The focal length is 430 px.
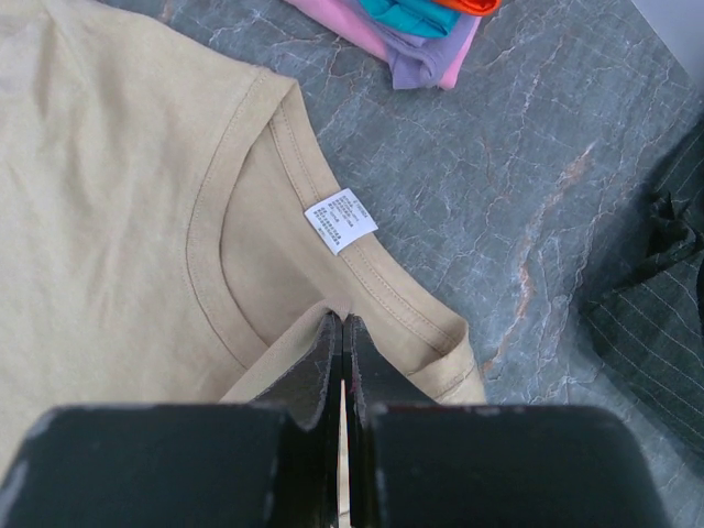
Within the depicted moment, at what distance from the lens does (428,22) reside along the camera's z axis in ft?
0.714

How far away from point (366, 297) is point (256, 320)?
6.3cm

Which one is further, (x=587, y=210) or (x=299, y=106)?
(x=587, y=210)

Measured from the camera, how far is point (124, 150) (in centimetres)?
23.6

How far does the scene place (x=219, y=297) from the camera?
237mm

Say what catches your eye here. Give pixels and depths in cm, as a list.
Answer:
- dark striped cloth (660,296): 22.4 cm
- collar (207,226): 23.9 cm
- white label (339,220): 23.7 cm

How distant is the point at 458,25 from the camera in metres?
0.230

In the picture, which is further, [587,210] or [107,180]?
[587,210]

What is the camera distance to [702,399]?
22.5cm

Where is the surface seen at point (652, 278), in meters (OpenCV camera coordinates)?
(0.160, 0.007, 0.225)

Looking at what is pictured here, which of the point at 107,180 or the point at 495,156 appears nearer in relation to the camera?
the point at 107,180

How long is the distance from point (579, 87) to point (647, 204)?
0.086m

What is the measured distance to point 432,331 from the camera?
24.9 centimetres

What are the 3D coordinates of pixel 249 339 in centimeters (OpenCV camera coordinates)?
(-5.6, 4.1, 23.8)

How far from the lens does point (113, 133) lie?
0.235 metres

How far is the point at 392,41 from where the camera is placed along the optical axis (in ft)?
0.757

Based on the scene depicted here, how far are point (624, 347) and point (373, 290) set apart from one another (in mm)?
141

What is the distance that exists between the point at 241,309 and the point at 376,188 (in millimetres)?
104
